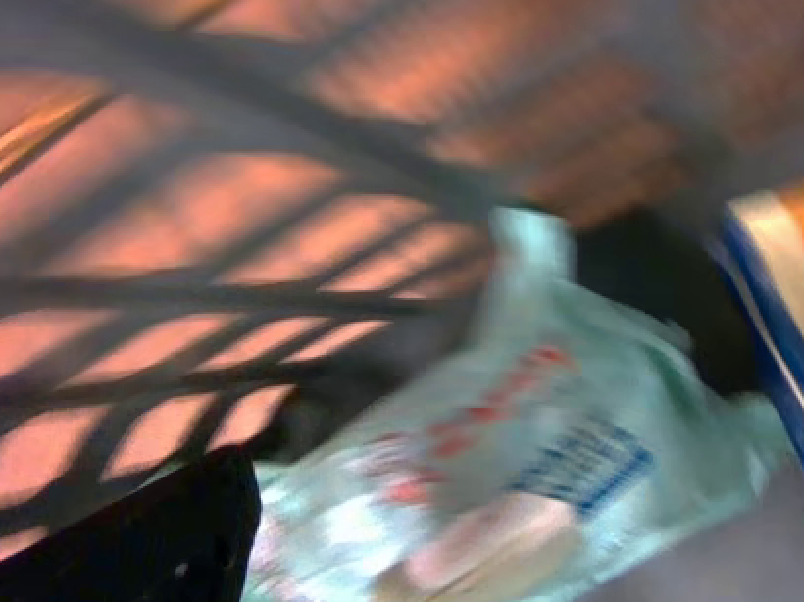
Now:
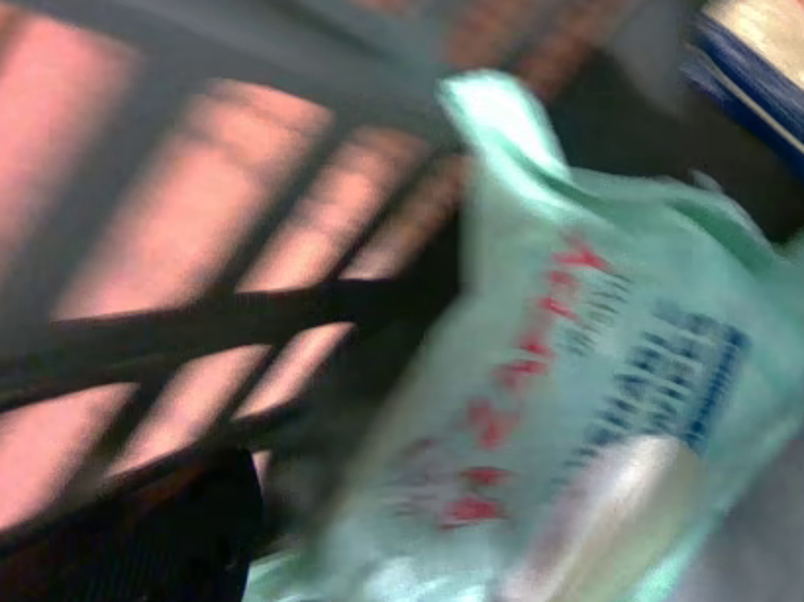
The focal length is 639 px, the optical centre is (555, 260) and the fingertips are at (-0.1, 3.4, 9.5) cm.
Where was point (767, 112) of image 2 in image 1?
[750, 300]
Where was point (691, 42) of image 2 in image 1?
[714, 223]
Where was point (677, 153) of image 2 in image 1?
[675, 300]
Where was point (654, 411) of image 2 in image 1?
[558, 483]
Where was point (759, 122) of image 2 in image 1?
[741, 305]
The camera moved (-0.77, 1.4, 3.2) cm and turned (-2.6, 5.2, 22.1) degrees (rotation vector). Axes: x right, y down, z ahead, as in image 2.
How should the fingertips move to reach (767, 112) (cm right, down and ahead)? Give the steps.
Same point in image 1: (750, 300)
Lens distortion: small
Without the rotation = (750, 300) rotated by (2.6, -5.2, -22.1) degrees = (685, 207)
Disparity in y = 207 - 112 = 95 px
Pixels from centre = 207 - 260 = -53 px
Depth = (focal length * move down - pixels from centre * move ahead) / disparity = (639 * 1.4 - (-53) * 3.2) / 95 = (894.6 - (-169.6)) / 95 = 1064.2 / 95 = 11.2 cm
Right of the camera = (x - centre x) * depth / focal length = (767 - 555) * 11.2 / 639 = 3.7 cm
Down from the camera = (y - centre y) * depth / focal length = (112 - 260) * 11.2 / 639 = -2.6 cm
Offset = (right, down, depth) - fingertips = (3.7, -2.6, 11.2) - (-0.1, 3.4, 9.5) = (3.8, -6.0, 1.7) cm
Would the fingertips close on that exact spot? no
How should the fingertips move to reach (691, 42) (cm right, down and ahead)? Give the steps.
Same point in image 1: (714, 223)
Lens distortion: small
Without the rotation = (714, 223) rotated by (2.6, -5.2, -22.1) degrees = (625, 150)
Disparity in y = 150 - 42 = 108 px
Pixels from centre = 150 - 260 = -110 px
Depth = (focal length * move down - pixels from centre * move ahead) / disparity = (639 * 1.4 - (-110) * 3.2) / 108 = (894.6 - (-352)) / 108 = 1246.6 / 108 = 11.5 cm
Right of the camera = (x - centre x) * depth / focal length = (691 - 555) * 11.5 / 639 = 2.4 cm
Down from the camera = (y - centre y) * depth / focal length = (42 - 260) * 11.5 / 639 = -3.9 cm
Offset = (right, down, depth) - fingertips = (2.4, -3.9, 11.5) - (-0.1, 3.4, 9.5) = (2.5, -7.3, 2.0) cm
Would the fingertips close on that exact spot? no
